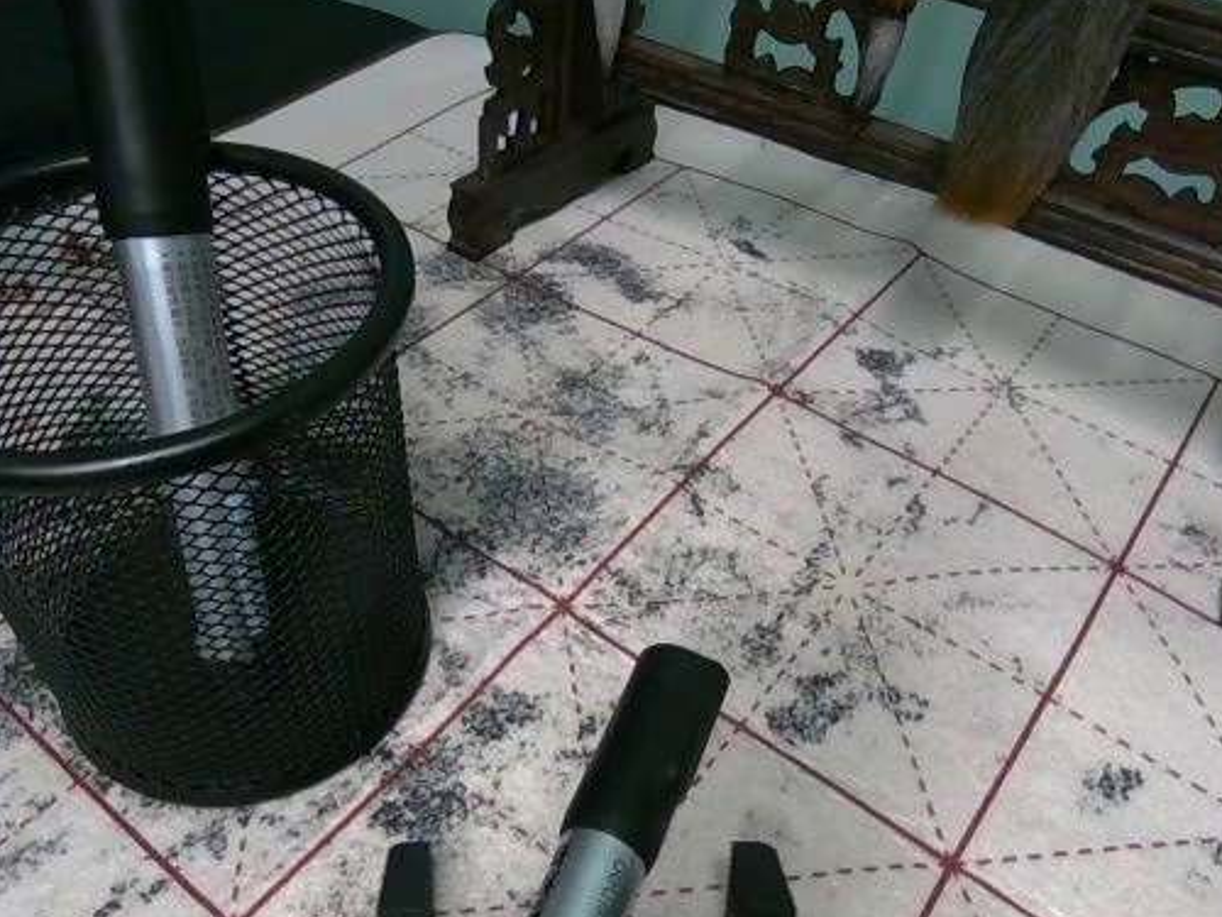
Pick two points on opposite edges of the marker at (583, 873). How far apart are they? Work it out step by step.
Physical span ≈ 1.6 cm
Endpoints: (553, 860), (634, 895)
Apparent span = √((634 − 553)² + (895 − 860)²) = 88 px
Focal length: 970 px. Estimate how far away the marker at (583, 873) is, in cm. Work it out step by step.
Depth = focal length × physical span / apparent span = 970 × 1.6 / 88 = 17.6 cm
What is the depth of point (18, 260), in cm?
18.7
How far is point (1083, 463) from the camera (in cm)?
26.5
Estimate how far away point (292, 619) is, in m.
0.16
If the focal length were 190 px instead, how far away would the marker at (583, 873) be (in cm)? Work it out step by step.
Depth = focal length × physical span / apparent span = 190 × 1.6 / 88 = 3.5 cm
